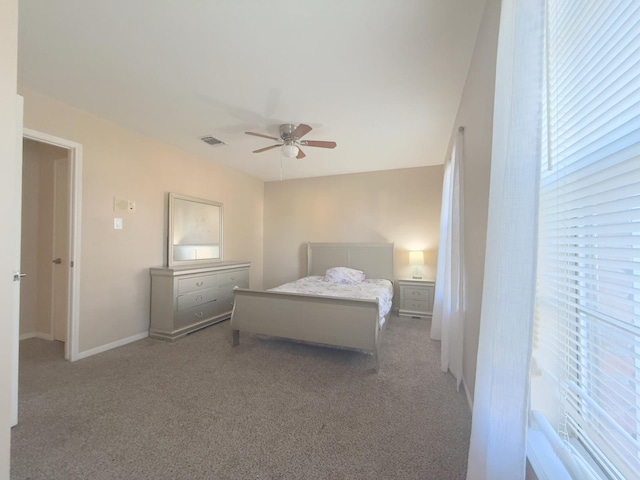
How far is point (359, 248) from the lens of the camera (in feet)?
15.4

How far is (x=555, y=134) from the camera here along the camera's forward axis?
89 cm

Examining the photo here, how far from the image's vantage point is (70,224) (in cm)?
261

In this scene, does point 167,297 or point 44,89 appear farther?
point 167,297

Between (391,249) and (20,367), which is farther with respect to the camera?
(391,249)

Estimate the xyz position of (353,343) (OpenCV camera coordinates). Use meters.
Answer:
(0.32, 1.00, 2.49)

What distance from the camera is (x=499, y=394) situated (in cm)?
86

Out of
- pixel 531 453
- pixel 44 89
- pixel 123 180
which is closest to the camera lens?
pixel 531 453

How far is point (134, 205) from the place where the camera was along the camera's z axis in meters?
3.15

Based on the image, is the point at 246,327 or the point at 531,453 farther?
the point at 246,327

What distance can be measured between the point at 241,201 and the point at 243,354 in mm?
2995

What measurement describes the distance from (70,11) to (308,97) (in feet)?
5.30

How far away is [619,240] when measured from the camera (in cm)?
64

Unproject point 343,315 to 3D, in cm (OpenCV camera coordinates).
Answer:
(23, 74, 253)

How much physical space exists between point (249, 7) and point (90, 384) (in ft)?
10.1

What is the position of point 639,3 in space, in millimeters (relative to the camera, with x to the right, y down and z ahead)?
(690, -511, 555)

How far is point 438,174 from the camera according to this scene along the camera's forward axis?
437 cm

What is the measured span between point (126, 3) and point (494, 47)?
2.08 metres

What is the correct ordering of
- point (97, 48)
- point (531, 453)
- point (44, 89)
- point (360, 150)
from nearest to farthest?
1. point (531, 453)
2. point (97, 48)
3. point (44, 89)
4. point (360, 150)

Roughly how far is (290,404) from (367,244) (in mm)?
3148

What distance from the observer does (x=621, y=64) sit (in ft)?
2.00

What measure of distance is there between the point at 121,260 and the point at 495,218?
3.65m

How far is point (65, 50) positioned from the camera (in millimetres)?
1843
